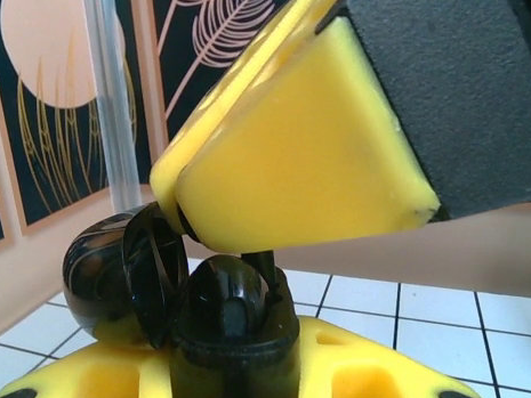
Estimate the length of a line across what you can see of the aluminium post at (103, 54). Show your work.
Actual size ≈ 5.8 cm
Opposite edges: (91, 56), (123, 51)
Size in pixels = √((123 - 91)² + (56 - 51)²) = 32 px
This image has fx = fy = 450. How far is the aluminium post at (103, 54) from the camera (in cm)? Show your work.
Depth = focal length · actual size / size in pixels = 450 · 5.8 / 32 = 81.6 cm
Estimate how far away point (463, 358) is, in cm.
50.2
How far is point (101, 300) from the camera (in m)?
0.066
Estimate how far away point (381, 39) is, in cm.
6.3
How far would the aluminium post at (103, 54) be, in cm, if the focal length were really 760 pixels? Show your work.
Depth = focal length · actual size / size in pixels = 760 · 5.8 / 32 = 137.8 cm
